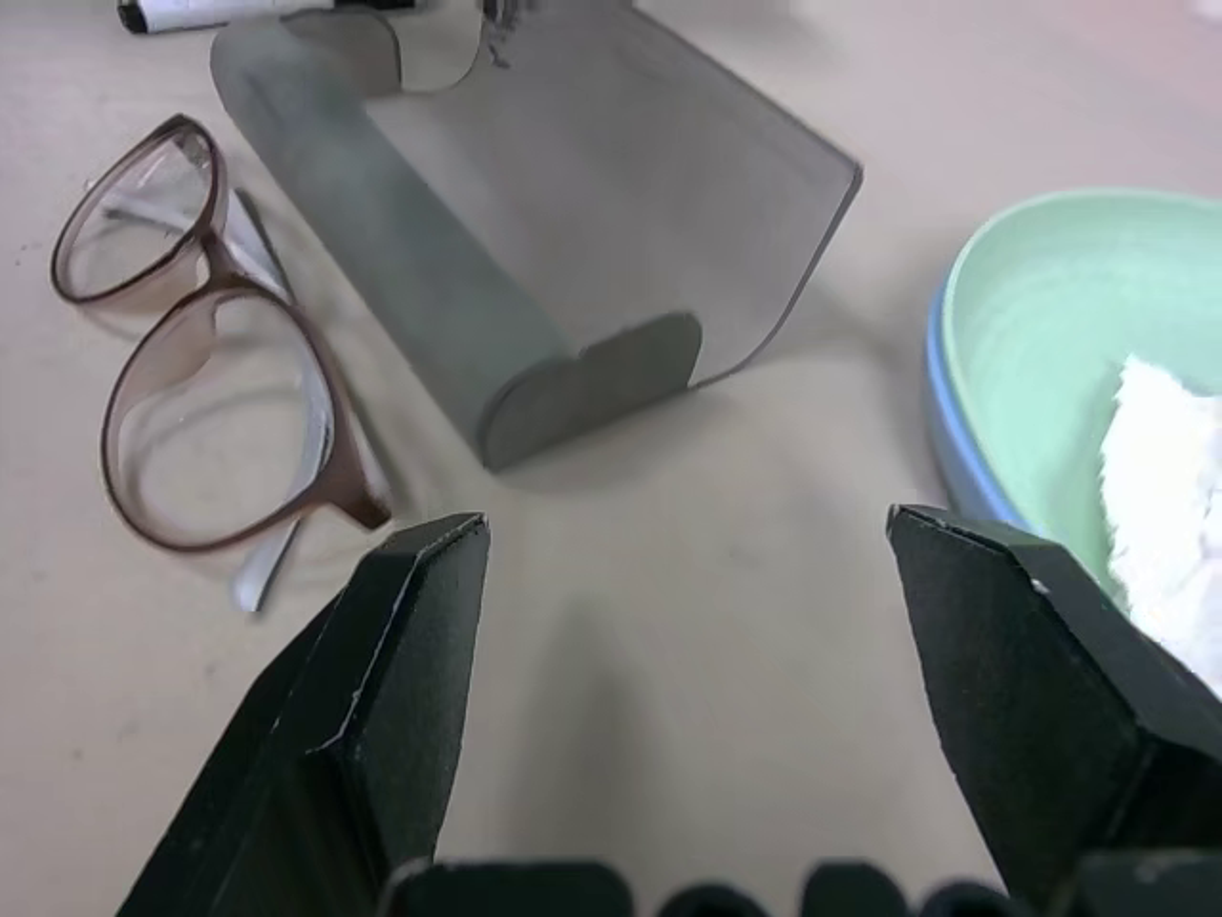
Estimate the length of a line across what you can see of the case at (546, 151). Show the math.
Physical size ~ 10.3 cm
Edges: (355, 289), (692, 47)
Size in pixels = sqrt((692 - 355)**2 + (289 - 47)**2) = 415 px
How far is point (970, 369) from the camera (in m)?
0.191
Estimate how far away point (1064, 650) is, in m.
0.067
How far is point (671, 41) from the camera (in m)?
0.189
